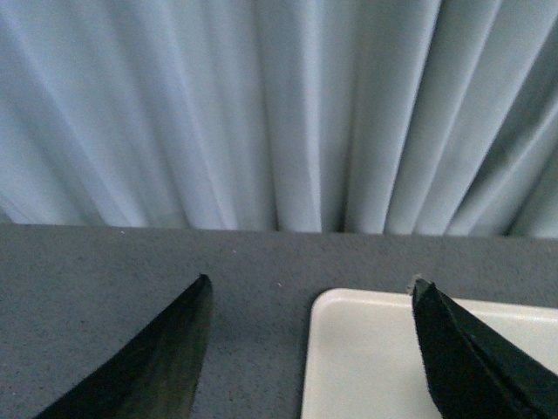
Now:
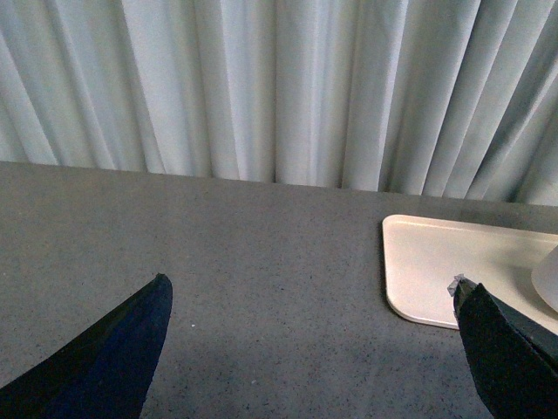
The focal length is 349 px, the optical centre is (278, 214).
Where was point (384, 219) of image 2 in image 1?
[319, 297]
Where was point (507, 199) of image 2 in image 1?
[505, 226]
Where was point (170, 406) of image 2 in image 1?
out of view
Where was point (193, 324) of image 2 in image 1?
out of view
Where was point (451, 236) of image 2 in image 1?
hidden
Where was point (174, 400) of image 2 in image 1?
out of view
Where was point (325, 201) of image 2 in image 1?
[243, 253]
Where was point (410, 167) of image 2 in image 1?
[363, 197]
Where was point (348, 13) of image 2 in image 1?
out of view
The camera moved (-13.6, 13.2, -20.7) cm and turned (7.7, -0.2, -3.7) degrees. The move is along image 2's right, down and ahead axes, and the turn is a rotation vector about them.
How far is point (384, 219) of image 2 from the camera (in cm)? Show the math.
In image 1: (319, 297)
Lens distortion: small
Without the rotation = (319, 297) rotated by (-7.7, 0.2, 3.7) degrees = (315, 351)
Disparity in y = 351 - 219 = 132 px
Pixels from centre = 351 - 214 = 137 px
Depth = (focal length * move down - pixels from centre * move ahead) / disparity = (349 * 13.2 - 137 * (-20.7)) / 132 = (4606.8 - (-2835.9)) / 132 = 7442.7 / 132 = 56.4 cm
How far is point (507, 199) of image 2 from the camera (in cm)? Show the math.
In image 1: (505, 226)
Lens distortion: small
Without the rotation = (505, 226) rotated by (-7.7, 0.2, 3.7) degrees = (508, 289)
Disparity in y = 289 - 199 = 90 px
Pixels from centre = 289 - 214 = 75 px
Depth = (focal length * move down - pixels from centre * move ahead) / disparity = (349 * 13.2 - 75 * (-20.7)) / 90 = (4606.8 - (-1552.5)) / 90 = 6159.3 / 90 = 68.4 cm
